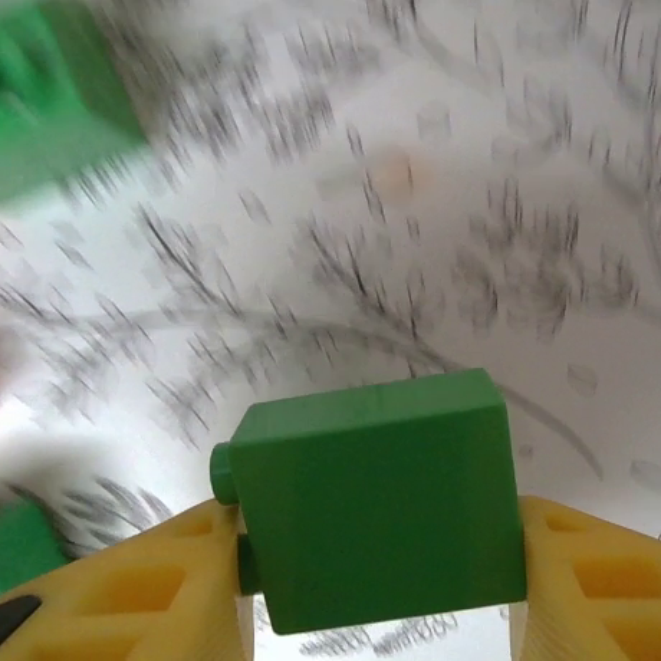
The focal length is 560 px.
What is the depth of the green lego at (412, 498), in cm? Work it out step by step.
Real span ~ 3.8 cm
Edge pixels: (246, 524), (515, 482)
Apparent span = sqrt((515 - 246)**2 + (524 - 482)**2) = 272 px
Distance = focal length * real span / apparent span = 560 * 3.8 / 272 = 7.8 cm
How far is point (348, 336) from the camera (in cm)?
11.6
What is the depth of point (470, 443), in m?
0.076
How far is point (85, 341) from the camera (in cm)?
11.3
